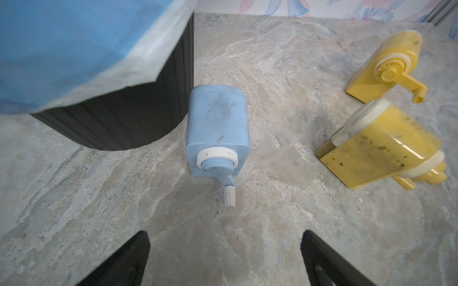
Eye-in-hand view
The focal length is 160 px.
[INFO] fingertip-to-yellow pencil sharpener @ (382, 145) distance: 16.5 centimeters.
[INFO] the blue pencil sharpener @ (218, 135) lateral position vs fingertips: 0.6 centimeters left.
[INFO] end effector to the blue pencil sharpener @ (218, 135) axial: 5.4 centimeters.
